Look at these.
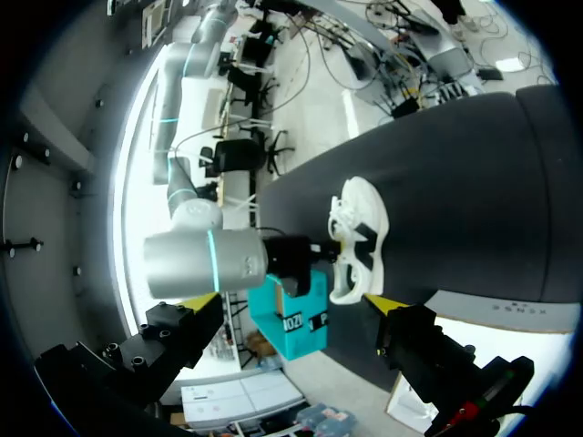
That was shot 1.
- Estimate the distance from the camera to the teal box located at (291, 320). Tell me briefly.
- 51.7 centimetres.
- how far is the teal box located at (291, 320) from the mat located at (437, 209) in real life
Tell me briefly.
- Estimated: 47.6 centimetres.
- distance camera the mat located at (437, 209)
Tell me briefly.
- Looks like 28.7 centimetres.
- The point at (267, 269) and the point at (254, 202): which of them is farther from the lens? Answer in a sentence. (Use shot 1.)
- The point at (254, 202) is the more distant one.
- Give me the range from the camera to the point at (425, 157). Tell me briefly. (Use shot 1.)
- Maybe 29.9 centimetres.
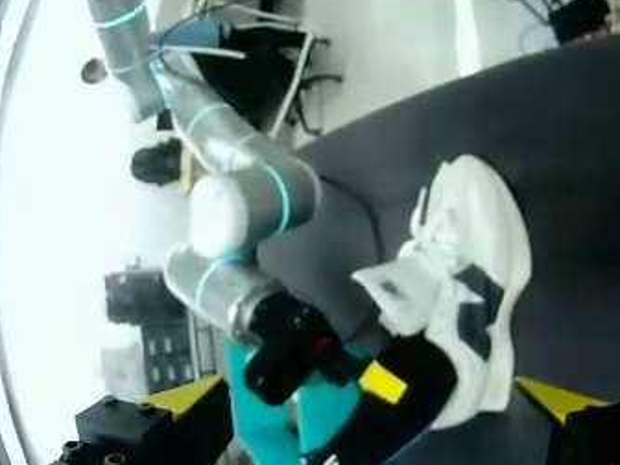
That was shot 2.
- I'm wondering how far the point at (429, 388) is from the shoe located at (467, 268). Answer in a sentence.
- It's about 12.2 centimetres.
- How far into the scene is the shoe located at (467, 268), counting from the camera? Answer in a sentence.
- It's 35.1 centimetres away.
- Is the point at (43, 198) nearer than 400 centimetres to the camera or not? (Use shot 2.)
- yes
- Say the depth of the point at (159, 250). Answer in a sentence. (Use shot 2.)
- The point at (159, 250) sits about 308.2 centimetres away.
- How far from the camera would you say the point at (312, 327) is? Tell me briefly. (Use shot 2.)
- Estimated at 37.9 centimetres.
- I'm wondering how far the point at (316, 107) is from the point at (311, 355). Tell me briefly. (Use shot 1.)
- approx 294.0 centimetres
